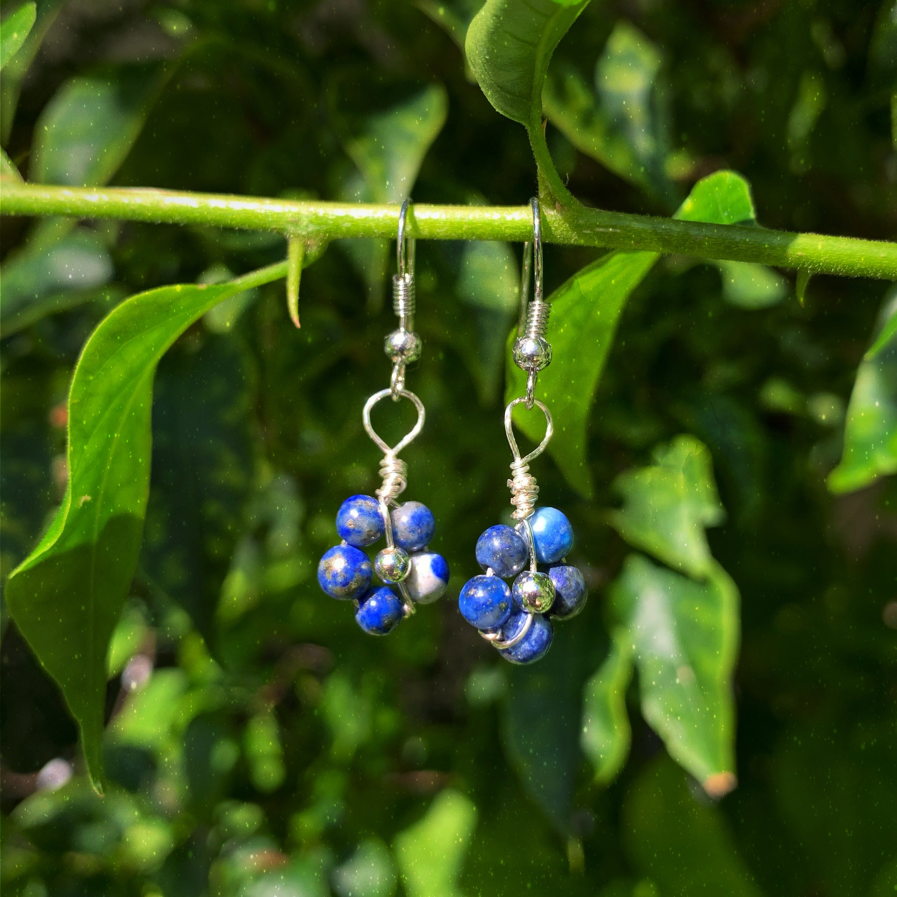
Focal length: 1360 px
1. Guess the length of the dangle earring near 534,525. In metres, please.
About 0.050 m.
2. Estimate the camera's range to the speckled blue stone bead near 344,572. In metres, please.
About 0.148 m.
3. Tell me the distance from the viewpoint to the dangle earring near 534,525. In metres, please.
About 0.150 m.
